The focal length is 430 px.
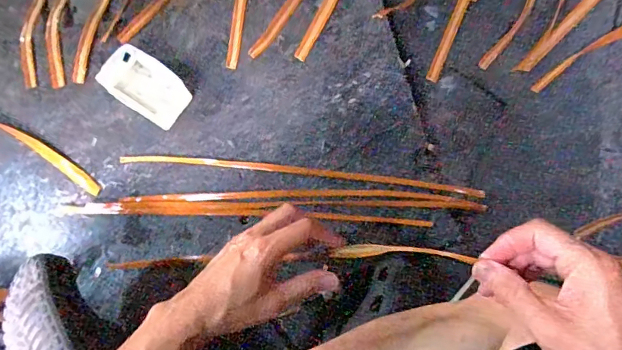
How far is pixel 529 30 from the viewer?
0.628 meters

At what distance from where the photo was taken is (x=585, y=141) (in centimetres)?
59.9

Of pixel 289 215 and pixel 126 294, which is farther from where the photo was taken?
pixel 126 294

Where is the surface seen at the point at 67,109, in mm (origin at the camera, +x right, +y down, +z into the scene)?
(-333, -90, 580)

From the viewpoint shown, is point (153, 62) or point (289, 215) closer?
point (289, 215)

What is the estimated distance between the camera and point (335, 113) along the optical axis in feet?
1.878

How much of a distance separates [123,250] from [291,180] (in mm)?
232

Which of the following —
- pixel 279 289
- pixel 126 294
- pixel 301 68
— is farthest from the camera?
pixel 301 68

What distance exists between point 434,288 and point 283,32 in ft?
1.265

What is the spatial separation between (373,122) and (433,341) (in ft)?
0.932

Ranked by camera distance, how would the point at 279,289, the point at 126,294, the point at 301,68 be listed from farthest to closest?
1. the point at 301,68
2. the point at 126,294
3. the point at 279,289

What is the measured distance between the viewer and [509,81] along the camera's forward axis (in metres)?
0.616

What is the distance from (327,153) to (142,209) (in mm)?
250

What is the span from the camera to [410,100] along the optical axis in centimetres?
57.8

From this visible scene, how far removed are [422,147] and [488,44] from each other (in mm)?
194

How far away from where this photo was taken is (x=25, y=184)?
558 mm

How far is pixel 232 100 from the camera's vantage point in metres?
0.586

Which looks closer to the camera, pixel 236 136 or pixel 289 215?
pixel 289 215

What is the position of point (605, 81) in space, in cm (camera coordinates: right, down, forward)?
(41.7, -13.3, 61.8)

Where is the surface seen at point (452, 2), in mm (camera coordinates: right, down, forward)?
(208, -255, 638)

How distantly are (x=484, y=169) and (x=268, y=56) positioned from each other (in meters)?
0.330

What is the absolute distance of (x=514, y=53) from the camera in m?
0.624

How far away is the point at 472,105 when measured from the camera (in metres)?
0.604
